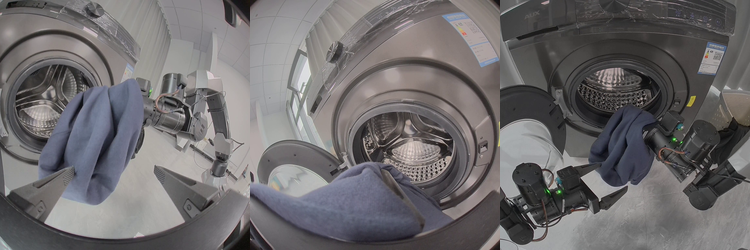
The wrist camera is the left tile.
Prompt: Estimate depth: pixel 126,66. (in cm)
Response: 32.4 cm.

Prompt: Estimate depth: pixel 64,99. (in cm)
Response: 42.6 cm.

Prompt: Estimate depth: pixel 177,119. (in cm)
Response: 16.4 cm.

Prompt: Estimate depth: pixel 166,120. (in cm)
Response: 16.1 cm.

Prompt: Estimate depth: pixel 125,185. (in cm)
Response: 55.6 cm.

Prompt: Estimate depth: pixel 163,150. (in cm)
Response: 135.5 cm.

